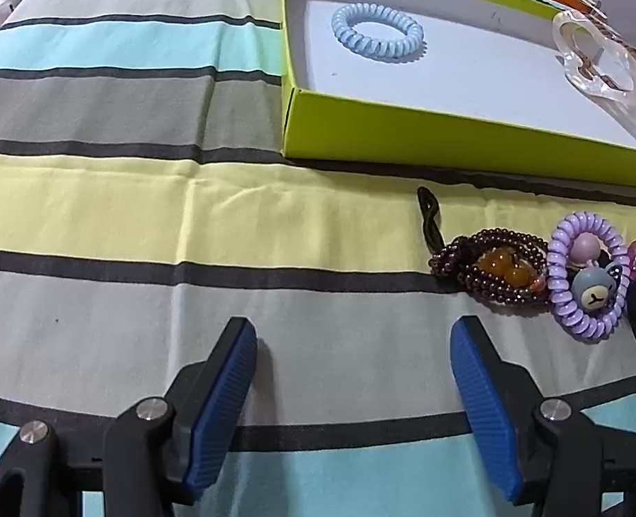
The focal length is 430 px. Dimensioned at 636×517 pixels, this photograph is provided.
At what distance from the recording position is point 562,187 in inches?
7.52

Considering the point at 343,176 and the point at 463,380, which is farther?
the point at 343,176

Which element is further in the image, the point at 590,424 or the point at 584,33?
the point at 584,33

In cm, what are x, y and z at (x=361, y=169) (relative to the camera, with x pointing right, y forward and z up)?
(1.8, 17.0, 3.6)

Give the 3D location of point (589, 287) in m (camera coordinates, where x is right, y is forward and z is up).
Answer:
(0.104, 0.141, -0.014)

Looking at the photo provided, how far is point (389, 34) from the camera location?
0.22 m

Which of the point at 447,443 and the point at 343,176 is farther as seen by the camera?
the point at 343,176

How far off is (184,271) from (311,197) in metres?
0.05

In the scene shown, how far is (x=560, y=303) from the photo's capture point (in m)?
0.15

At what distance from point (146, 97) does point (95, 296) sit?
9.5 centimetres

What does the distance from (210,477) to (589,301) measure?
0.15 m

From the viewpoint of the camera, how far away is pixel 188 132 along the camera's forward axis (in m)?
0.16

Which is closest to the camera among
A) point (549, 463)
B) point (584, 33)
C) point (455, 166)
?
point (549, 463)

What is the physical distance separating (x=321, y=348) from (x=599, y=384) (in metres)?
0.11

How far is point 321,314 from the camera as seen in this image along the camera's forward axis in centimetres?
13.8

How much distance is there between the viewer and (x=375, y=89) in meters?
0.19

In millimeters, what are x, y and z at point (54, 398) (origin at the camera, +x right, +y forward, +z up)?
(-81, 108, -45)

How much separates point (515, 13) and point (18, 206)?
326mm

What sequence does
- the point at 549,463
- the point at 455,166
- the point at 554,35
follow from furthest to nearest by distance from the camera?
1. the point at 554,35
2. the point at 455,166
3. the point at 549,463

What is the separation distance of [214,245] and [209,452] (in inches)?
3.07

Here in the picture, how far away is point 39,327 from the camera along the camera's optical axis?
4.59 inches

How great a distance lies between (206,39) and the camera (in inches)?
7.69

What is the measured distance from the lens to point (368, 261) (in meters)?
0.15
